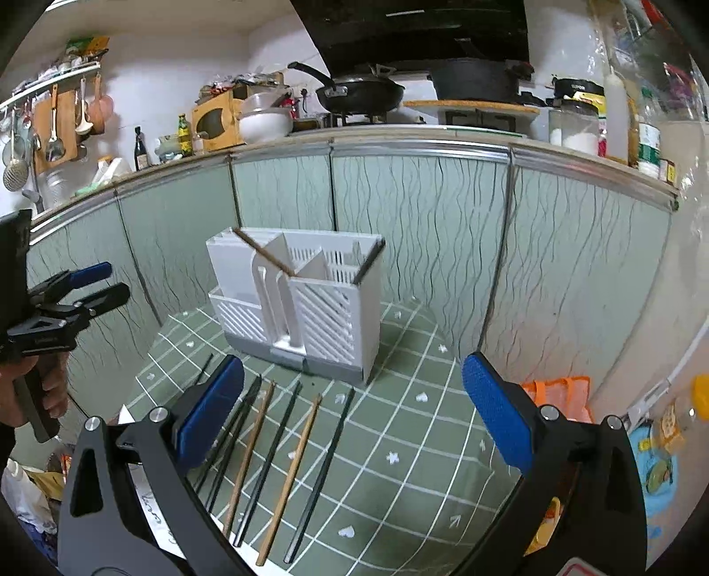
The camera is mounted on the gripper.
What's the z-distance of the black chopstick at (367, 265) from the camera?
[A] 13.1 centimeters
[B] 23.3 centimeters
[B]
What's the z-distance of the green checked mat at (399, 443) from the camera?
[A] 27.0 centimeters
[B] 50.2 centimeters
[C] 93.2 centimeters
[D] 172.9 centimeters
[A]
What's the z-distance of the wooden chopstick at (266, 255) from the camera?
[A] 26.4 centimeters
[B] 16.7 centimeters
[A]
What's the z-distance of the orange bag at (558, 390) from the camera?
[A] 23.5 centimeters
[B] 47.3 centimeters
[B]
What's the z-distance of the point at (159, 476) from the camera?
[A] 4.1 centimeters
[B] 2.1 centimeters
[A]
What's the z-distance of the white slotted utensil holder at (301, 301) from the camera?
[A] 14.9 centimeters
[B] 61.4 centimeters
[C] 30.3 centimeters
[C]
